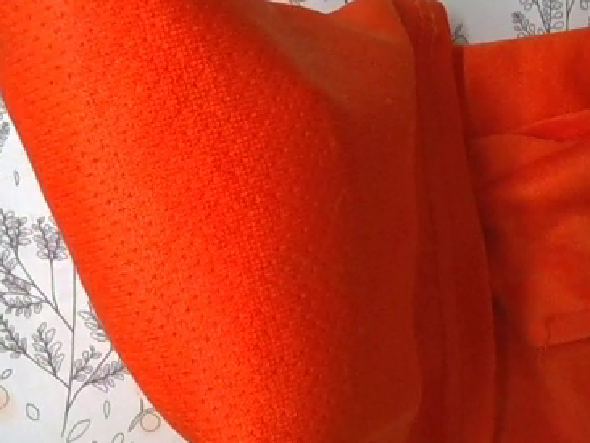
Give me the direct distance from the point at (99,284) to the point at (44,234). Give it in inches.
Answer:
Approximately 6.0 inches.
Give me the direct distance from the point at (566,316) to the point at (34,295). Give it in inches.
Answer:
Approximately 7.1 inches.
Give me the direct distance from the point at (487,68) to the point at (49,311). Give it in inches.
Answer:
Approximately 6.6 inches.
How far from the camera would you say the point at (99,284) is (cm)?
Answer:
7.3 centimetres or so.
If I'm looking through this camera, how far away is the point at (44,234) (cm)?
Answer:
21.2 centimetres, roughly.
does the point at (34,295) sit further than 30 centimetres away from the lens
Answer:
Nope.
